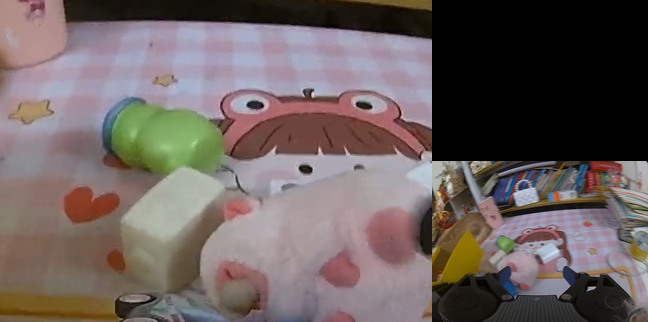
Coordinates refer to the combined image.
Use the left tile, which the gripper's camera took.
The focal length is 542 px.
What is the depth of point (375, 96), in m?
0.416
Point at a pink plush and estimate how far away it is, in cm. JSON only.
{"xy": [331, 261], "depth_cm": 20.7}
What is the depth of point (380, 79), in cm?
44.0
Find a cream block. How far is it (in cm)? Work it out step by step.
Pixel: (168, 222)
Edge pixels: (135, 279), (214, 177)
Size in pixels = √((214 - 135)² + (279 - 177)²) = 129 px
Real size ≈ 6.4 cm
Distance = focal length · real size / size in pixels = 542 · 6.4 / 129 = 26.9 cm
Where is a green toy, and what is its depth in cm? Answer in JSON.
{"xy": [165, 142], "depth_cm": 30.4}
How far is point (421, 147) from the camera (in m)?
0.363
